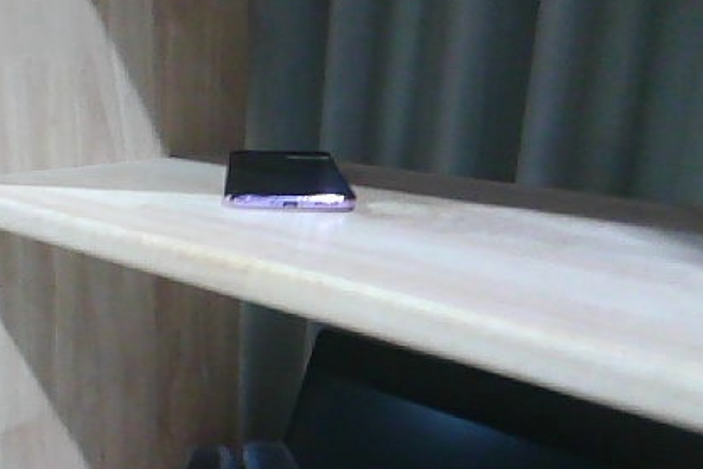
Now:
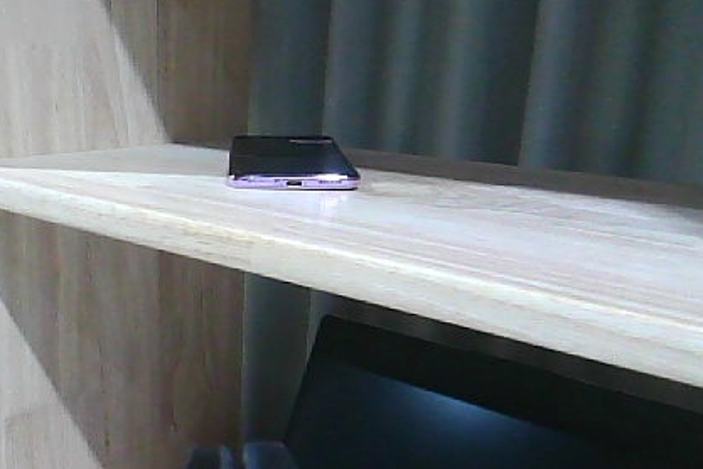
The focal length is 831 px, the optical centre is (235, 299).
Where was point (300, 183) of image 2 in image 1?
[297, 203]
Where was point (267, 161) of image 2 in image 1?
[263, 179]
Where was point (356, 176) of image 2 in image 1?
[353, 196]
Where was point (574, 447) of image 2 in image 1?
[570, 466]
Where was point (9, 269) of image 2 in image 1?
[5, 284]
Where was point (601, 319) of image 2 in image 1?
[597, 358]
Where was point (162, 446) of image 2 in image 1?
[159, 458]
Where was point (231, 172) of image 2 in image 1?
[228, 192]
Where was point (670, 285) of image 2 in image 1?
[666, 321]
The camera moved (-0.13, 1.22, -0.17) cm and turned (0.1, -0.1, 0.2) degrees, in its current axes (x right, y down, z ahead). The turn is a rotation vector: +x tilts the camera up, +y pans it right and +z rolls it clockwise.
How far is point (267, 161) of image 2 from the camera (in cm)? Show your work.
In image 1: (263, 179)
Lens distortion: small
With the camera's turn undone = (263, 179) rotated by (-0.1, 0.1, -0.2) degrees = (264, 180)
Disparity in y = 180 - 161 = 19 px
Pixels from centre = 180 - 299 = -119 px
Depth = (focal length * move down - pixels from centre * move ahead) / disparity = (831 * 1.22 - (-119) * (-0.17)) / 19 = (1013.82 - 20.23) / 19 = 993.59 / 19 = 52.3 cm
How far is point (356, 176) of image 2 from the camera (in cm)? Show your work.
In image 1: (353, 196)
Lens distortion: small
With the camera's turn undone = (353, 196) rotated by (-0.1, 0.1, -0.2) degrees = (354, 197)
Disparity in y = 197 - 176 = 21 px
Pixels from centre = 197 - 299 = -102 px
Depth = (focal length * move down - pixels from centre * move ahead) / disparity = (831 * 1.22 - (-102) * (-0.17)) / 21 = (1013.82 - 17.34) / 21 = 996.48 / 21 = 47.5 cm
